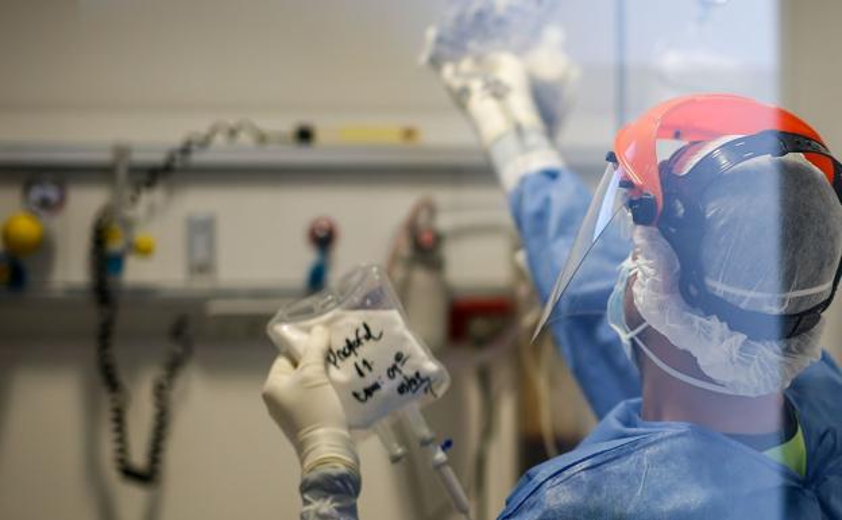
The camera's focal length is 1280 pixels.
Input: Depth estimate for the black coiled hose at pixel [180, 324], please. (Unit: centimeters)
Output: 233.6
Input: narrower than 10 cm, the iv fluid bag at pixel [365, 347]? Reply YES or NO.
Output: NO
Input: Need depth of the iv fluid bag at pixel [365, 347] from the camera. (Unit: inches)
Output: 57.9
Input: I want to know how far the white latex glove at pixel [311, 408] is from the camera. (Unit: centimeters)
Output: 142.0
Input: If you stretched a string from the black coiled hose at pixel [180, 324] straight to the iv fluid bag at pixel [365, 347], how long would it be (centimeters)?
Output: 94.3
